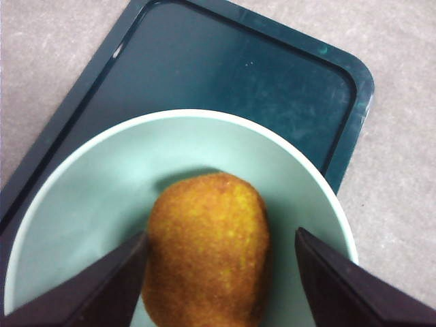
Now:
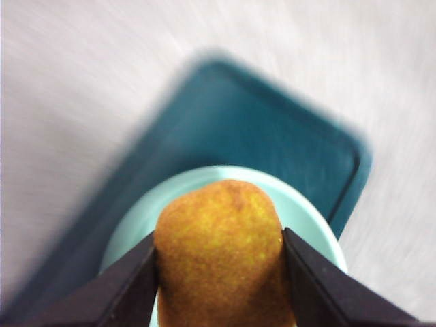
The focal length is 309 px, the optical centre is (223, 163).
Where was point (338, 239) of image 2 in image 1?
[337, 192]
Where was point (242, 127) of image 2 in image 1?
[206, 64]
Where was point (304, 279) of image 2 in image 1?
on the gripper
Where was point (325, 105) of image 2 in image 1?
[309, 27]
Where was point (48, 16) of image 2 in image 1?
out of view
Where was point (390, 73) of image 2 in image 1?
out of view
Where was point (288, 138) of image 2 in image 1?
[265, 72]
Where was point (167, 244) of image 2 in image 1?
moved
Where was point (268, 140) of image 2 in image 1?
[240, 77]
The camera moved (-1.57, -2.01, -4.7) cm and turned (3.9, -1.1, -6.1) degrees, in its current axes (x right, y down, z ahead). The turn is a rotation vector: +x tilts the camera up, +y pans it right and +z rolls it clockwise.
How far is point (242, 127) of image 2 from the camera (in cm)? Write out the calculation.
Same point in image 1: (206, 64)
Lens distortion: small
Corrected for the turn = (206, 64) rotated by (-3.9, 1.1, 6.1) degrees = (222, 86)
Disparity in y = 86 - 127 = -41 px
Pixels from centre = 86 - 163 = -77 px
Depth = (focal length * move down - pixels from centre * move ahead) / disparity = (309 * (-2.01) - (-77) * (-4.7)) / (-41) = (-621.09 - 361.9) / (-41) = -982.99 / (-41) = 24.0 cm
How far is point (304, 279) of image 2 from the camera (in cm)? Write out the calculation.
Same point in image 1: it moves with the camera, so can't triangulate
Depth: about 9.1 cm
